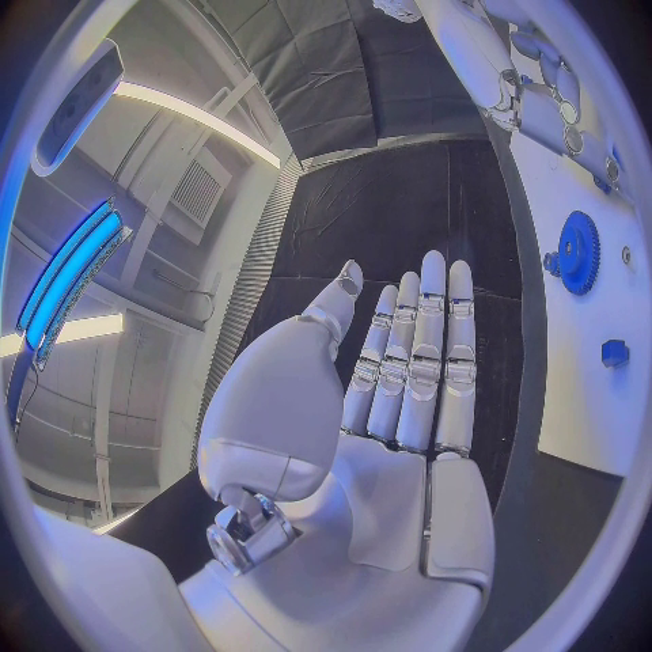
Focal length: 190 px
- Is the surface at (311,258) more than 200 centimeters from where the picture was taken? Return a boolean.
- False
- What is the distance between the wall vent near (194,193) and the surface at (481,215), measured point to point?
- About 231.0 centimeters, straight-line.
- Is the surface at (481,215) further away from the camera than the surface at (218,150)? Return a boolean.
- False
